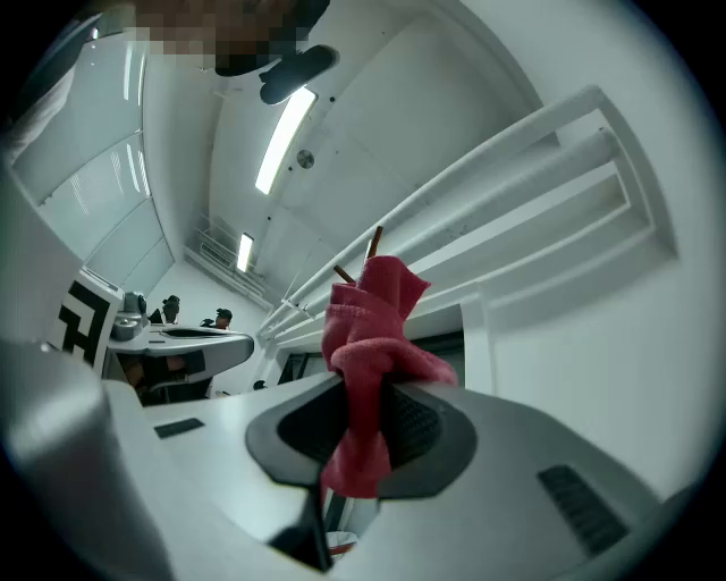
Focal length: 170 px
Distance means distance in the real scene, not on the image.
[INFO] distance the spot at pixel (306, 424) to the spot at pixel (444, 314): 91 cm
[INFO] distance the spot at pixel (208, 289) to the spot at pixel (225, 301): 41 cm
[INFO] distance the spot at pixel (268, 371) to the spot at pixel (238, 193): 284 cm
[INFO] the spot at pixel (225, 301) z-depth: 285 cm
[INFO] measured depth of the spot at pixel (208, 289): 265 cm
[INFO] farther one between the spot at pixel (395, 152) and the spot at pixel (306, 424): The spot at pixel (395, 152)
